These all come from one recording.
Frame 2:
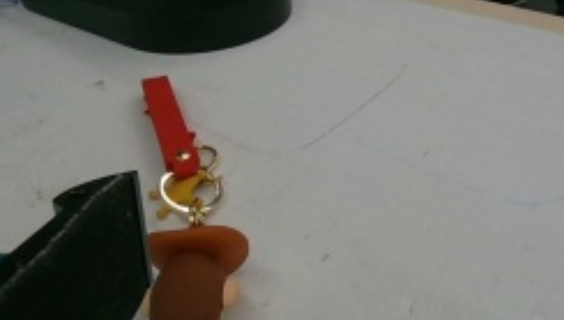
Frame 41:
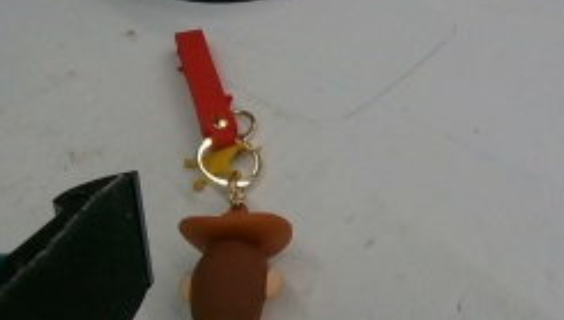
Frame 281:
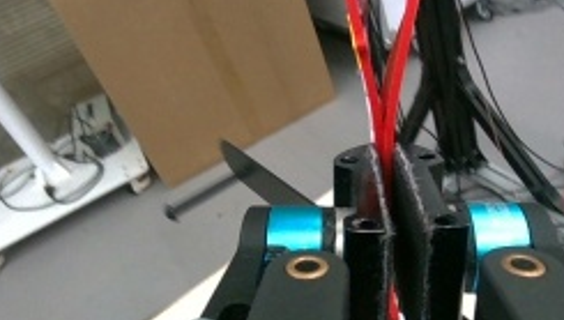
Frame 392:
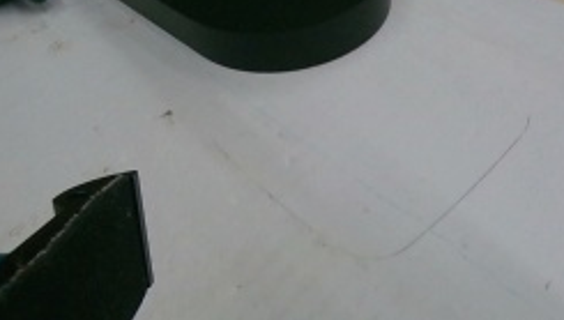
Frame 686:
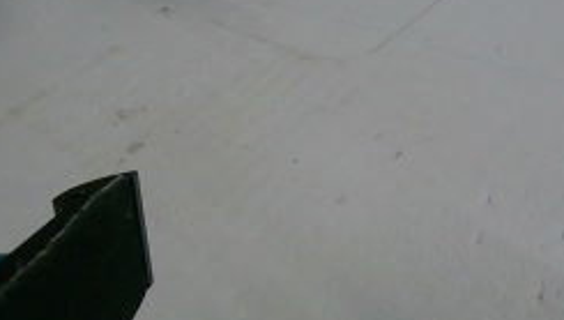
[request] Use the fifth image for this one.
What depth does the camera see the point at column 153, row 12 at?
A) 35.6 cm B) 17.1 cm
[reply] A
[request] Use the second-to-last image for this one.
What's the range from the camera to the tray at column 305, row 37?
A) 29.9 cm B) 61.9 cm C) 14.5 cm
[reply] A
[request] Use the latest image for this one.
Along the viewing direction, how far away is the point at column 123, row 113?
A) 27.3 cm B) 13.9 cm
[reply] A
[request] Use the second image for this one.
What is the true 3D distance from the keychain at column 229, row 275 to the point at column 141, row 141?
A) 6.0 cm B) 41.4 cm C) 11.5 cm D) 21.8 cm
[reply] C
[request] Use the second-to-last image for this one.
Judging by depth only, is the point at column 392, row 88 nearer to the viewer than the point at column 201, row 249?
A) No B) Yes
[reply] A
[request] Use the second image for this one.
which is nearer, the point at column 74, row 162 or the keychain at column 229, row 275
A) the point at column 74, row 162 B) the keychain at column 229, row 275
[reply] B
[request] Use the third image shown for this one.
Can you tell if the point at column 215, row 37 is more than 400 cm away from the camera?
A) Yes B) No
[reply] B
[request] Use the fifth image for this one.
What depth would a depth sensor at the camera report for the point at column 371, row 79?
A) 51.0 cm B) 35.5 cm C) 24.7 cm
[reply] C
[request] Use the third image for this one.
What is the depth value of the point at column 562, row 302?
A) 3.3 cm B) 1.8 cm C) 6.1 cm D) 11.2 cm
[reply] C
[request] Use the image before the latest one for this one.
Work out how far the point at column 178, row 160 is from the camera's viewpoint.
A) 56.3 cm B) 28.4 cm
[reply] B
